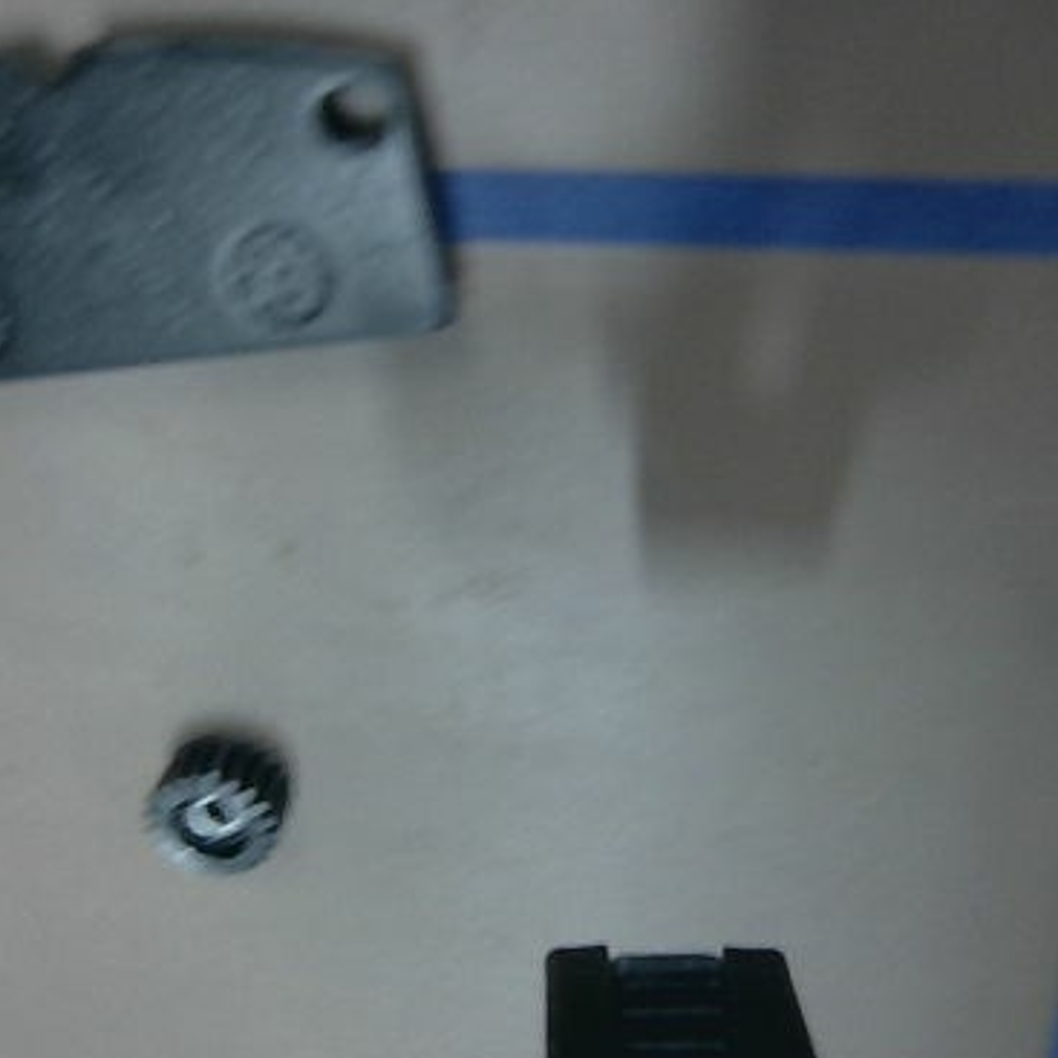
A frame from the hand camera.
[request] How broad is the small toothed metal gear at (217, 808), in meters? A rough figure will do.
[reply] around 0.02 m
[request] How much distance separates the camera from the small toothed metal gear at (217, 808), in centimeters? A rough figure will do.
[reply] around 22 cm
